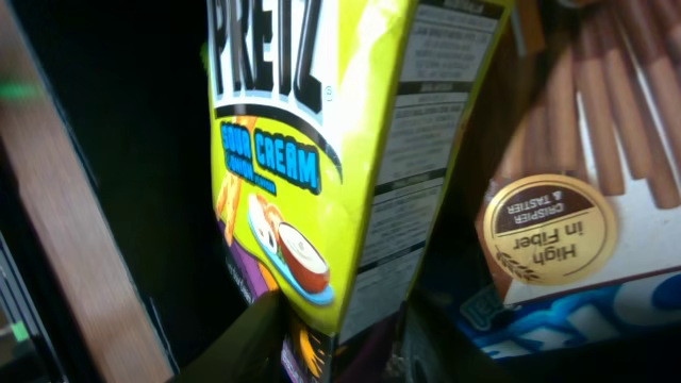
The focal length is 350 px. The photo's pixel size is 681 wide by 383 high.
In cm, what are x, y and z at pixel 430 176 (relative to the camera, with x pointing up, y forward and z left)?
(0.3, 6.7, -1.8)

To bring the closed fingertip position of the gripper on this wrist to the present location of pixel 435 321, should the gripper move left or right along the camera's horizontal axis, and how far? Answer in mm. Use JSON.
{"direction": "right", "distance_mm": 21}

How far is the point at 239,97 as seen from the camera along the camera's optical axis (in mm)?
85

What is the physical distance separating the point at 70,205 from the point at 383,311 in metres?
0.29

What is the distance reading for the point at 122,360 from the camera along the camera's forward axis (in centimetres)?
27.5

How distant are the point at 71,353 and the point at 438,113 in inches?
14.56

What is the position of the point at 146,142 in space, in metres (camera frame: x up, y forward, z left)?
(0.018, 0.128, 0.071)

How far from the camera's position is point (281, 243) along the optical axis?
0.269 feet

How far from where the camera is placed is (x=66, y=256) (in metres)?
0.28

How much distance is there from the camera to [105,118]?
120mm

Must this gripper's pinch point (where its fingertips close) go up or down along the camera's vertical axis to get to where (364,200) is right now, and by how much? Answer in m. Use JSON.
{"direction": "up", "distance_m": 0.033}

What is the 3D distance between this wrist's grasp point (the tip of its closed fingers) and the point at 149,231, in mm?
74

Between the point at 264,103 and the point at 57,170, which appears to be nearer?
the point at 264,103

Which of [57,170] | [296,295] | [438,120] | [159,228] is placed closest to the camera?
[438,120]

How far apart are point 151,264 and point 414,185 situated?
0.10 metres

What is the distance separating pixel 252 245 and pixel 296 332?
26 millimetres

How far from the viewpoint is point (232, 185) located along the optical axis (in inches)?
3.86

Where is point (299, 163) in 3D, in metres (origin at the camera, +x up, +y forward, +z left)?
(0.005, 0.071, 0.008)

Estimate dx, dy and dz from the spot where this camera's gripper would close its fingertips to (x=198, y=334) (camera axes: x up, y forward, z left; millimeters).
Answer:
(-17, 28, 49)

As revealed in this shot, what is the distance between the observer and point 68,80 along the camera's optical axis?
115mm

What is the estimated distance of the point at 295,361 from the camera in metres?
0.09

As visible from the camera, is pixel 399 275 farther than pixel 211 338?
No

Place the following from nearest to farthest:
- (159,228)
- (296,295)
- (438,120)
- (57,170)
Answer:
1. (438,120)
2. (296,295)
3. (159,228)
4. (57,170)

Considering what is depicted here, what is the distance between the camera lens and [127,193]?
12.0 centimetres

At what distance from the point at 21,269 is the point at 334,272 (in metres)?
0.34

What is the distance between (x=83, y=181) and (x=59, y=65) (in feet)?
0.56

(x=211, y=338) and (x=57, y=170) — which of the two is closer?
(x=211, y=338)
